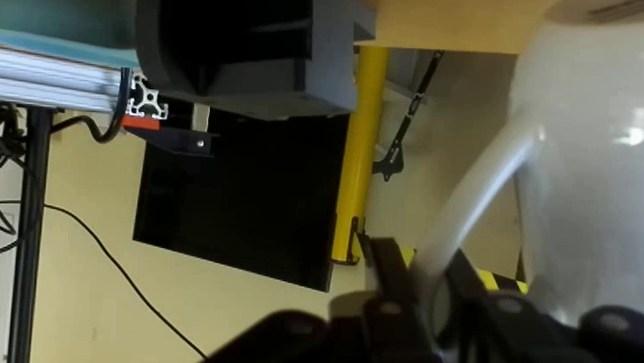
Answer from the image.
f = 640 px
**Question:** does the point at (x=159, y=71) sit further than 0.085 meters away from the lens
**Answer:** yep

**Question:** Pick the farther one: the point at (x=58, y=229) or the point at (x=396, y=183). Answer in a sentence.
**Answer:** Between the point at (x=396, y=183) and the point at (x=58, y=229), the one that lies farther from the camera is the point at (x=58, y=229).

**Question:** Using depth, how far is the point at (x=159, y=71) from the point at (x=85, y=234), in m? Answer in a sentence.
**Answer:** A string stretched from the point at (x=159, y=71) to the point at (x=85, y=234) would measure 2.04 meters.

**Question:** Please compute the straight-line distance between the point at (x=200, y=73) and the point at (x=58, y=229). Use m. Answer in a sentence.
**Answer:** From the point at (x=200, y=73) to the point at (x=58, y=229) it is 2.12 meters.

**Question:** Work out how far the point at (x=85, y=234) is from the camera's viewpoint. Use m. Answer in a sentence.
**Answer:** The distance from the camera to the point at (x=85, y=234) is 2.09 meters.

